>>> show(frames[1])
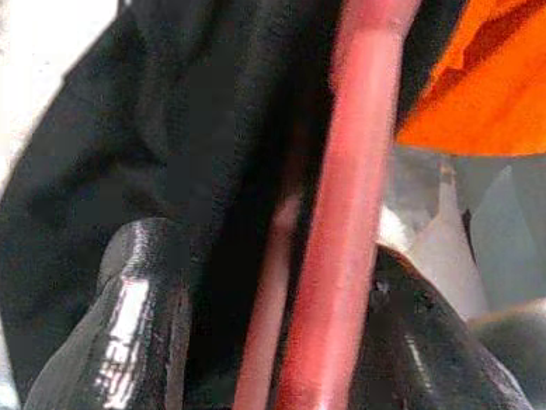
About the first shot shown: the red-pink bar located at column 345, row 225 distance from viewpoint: 2.9 inches.
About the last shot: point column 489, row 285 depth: 41.4 inches.
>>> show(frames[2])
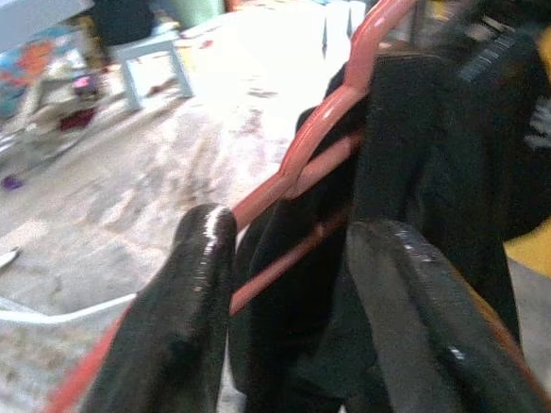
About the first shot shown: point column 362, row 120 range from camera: 2.9 inches.
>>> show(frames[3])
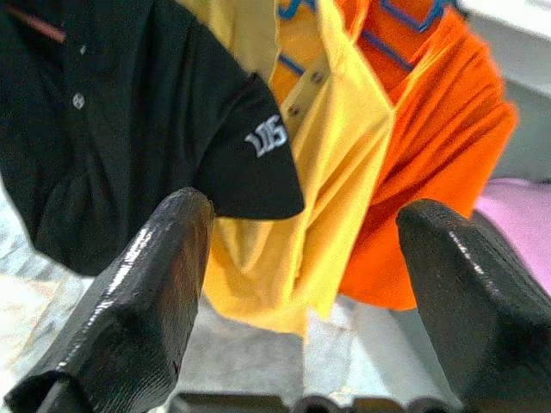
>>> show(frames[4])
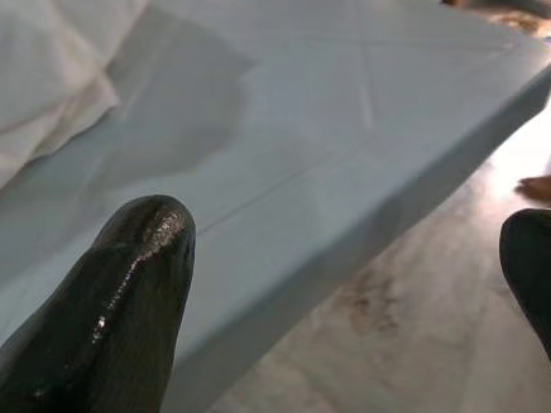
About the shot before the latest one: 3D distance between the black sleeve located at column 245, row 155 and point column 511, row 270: 10.3 inches.
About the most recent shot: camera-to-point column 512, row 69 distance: 13.0 inches.
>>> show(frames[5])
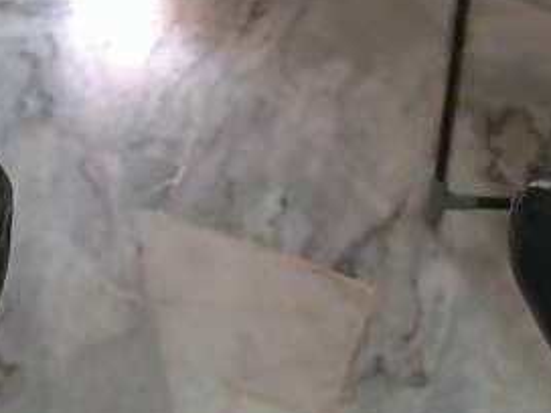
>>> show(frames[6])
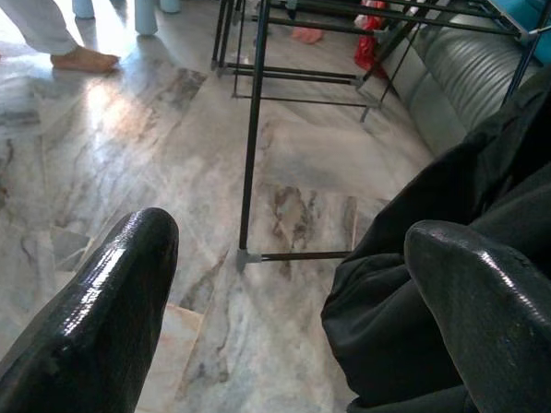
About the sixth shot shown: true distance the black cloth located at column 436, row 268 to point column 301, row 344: 30.4 inches.
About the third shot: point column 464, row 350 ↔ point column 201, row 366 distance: 30.6 inches.
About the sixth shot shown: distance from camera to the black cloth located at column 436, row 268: 3.5 inches.
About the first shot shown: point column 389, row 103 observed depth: 3.0 inches.
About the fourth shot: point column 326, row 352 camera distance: 40.5 inches.
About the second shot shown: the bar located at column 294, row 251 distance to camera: 6.5 inches.
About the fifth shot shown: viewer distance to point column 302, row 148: 48.2 inches.
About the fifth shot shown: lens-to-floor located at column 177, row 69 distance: 52.7 inches.
